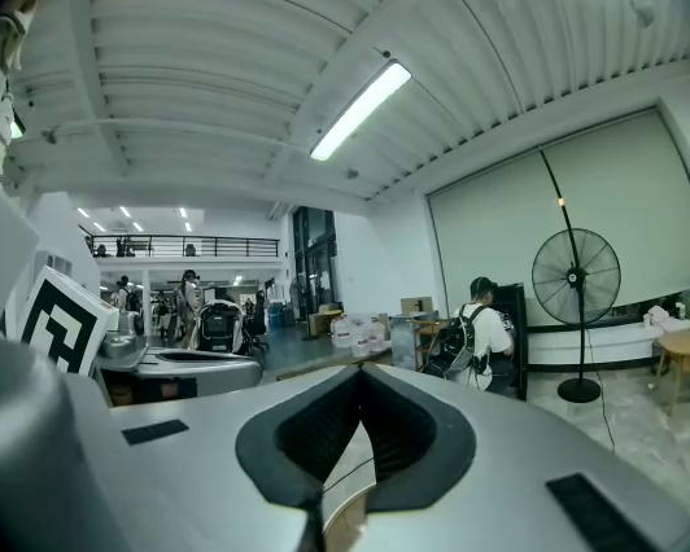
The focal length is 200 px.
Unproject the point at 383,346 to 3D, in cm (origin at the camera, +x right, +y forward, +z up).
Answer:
(60.7, 304.8, -114.9)

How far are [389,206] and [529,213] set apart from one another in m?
2.096

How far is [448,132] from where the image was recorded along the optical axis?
179.6cm

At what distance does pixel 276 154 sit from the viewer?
196.4 cm

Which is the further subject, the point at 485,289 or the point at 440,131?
the point at 440,131

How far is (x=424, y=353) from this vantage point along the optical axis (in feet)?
6.814

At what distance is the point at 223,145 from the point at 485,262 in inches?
132.25

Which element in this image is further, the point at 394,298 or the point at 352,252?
the point at 352,252

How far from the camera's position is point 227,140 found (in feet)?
5.464

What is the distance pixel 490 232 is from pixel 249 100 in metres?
2.937

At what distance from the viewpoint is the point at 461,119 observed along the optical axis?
5.148 ft

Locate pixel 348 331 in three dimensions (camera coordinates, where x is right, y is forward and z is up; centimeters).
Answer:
(4.6, 310.0, -88.6)

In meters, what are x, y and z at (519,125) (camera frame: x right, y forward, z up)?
(1.941, 1.369, 1.713)

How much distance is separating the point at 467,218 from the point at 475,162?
73.6 cm

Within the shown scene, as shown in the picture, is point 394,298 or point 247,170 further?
point 394,298

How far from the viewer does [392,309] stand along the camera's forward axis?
127.57 inches

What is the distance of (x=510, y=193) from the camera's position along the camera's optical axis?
1.789m

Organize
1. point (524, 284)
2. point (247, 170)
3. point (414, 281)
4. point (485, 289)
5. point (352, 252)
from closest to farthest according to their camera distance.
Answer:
point (485, 289)
point (524, 284)
point (247, 170)
point (414, 281)
point (352, 252)

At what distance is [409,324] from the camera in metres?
2.294

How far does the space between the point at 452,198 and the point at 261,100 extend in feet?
8.434

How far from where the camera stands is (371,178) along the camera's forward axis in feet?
9.079

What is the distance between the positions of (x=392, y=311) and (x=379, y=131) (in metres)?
2.650

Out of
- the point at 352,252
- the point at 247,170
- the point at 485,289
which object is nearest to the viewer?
the point at 485,289
